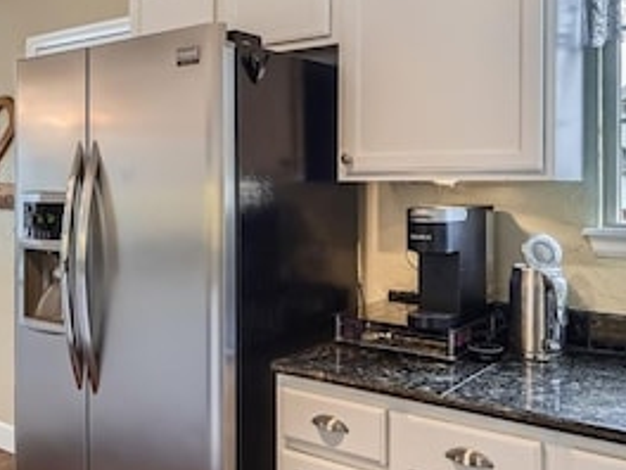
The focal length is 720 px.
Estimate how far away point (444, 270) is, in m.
1.92
